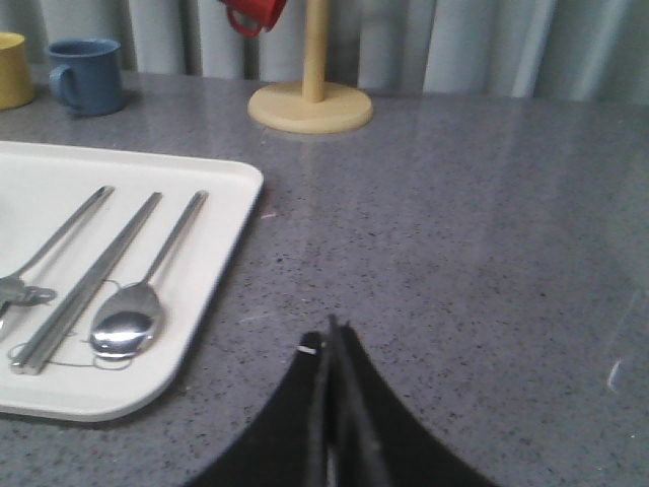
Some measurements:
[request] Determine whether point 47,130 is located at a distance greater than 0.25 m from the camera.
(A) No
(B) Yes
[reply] B
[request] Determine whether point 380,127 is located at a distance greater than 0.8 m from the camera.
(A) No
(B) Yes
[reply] A
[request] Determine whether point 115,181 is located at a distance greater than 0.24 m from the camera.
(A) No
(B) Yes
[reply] B
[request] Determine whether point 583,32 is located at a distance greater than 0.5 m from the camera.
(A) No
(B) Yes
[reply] B
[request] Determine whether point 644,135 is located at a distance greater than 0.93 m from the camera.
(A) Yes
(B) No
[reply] B
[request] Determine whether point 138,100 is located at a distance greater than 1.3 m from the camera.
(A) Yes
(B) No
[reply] B
